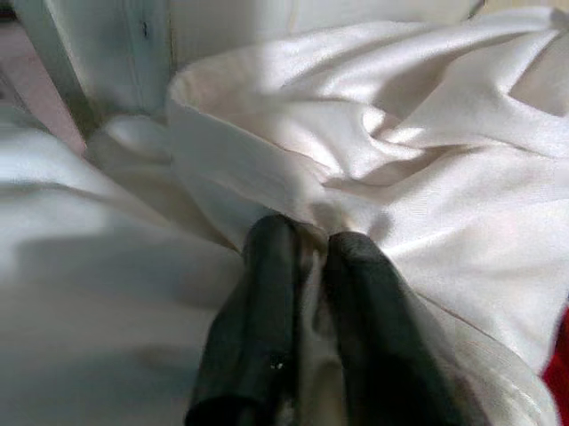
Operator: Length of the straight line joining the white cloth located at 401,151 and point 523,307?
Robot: 0.058 m.
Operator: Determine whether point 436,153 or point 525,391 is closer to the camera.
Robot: Point 525,391.
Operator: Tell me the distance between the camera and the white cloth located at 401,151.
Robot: 0.110 m.
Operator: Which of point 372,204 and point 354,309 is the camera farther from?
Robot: Point 372,204.
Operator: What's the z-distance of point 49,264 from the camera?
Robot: 0.087 m.
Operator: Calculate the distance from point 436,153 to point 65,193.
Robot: 0.106 m.
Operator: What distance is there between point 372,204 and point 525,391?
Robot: 0.055 m.
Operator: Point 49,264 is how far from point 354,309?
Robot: 0.072 m.
